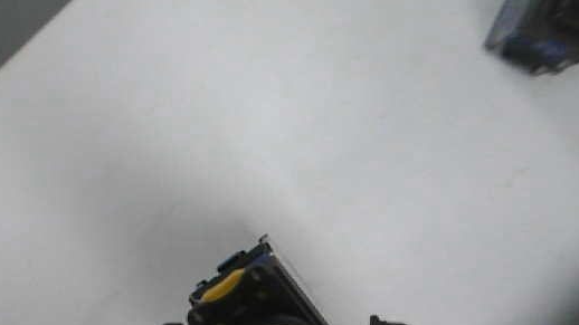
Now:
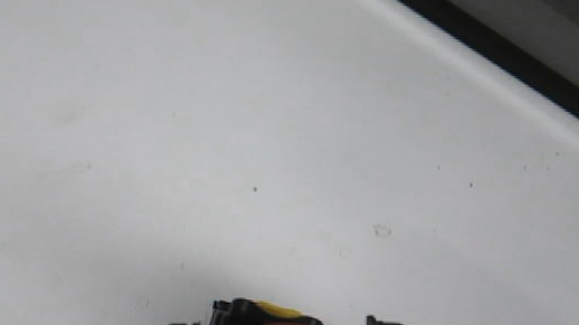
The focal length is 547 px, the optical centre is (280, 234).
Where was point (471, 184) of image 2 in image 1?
out of view
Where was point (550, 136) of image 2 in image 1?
out of view
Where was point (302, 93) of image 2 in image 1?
out of view
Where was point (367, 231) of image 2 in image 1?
out of view
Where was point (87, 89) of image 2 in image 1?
out of view
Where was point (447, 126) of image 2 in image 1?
out of view
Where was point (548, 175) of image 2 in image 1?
out of view
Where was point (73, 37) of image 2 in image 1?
out of view
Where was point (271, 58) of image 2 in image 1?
out of view
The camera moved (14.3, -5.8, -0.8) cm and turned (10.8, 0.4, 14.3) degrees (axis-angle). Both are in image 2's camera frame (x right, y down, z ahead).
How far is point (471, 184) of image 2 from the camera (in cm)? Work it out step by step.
In image 1: out of view, so can't triangulate
Depth ≈ 29.5 cm
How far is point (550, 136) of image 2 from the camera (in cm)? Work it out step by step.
In image 1: out of view, so can't triangulate
Depth ≈ 30.4 cm
